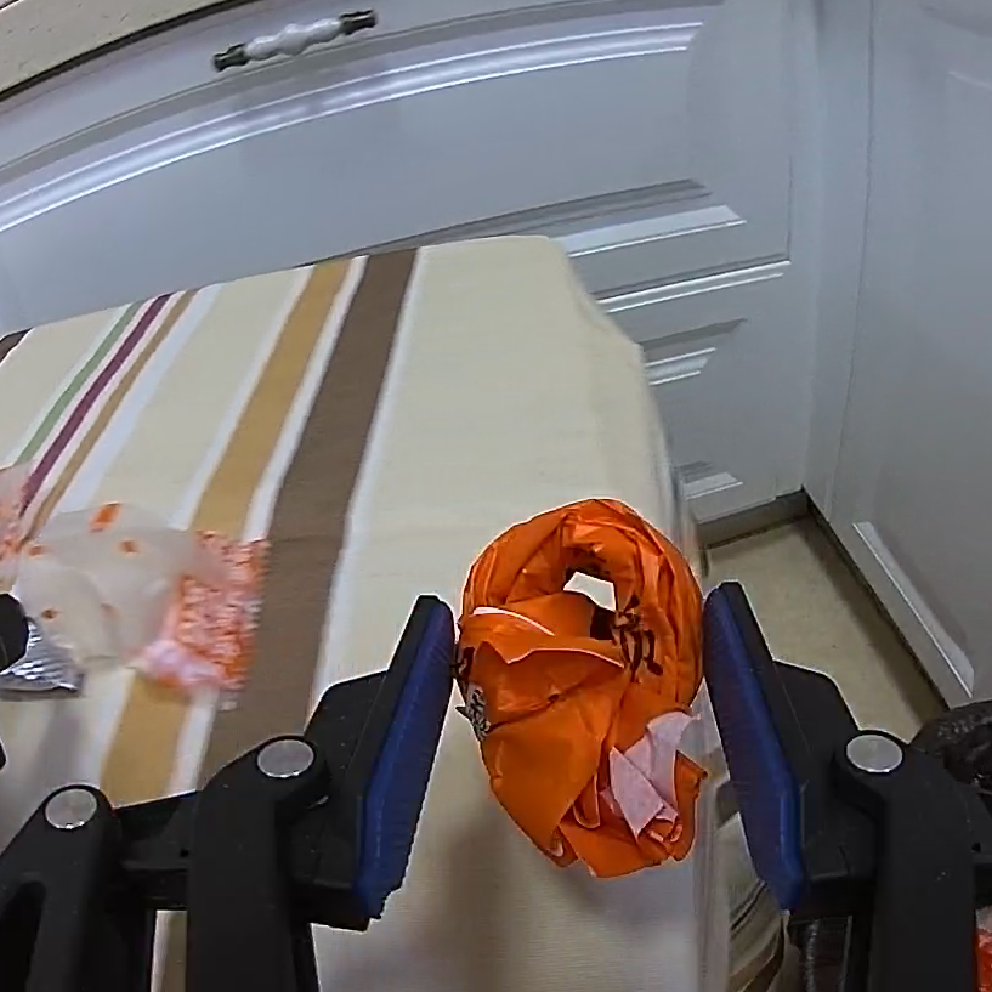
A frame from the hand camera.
The distance from the camera to the foil wrapper is 6.8 inches.
The span of the orange bag from edge to edge is 1.4 inches.
The z-distance from the camera to the orange bag is 4.0 inches.
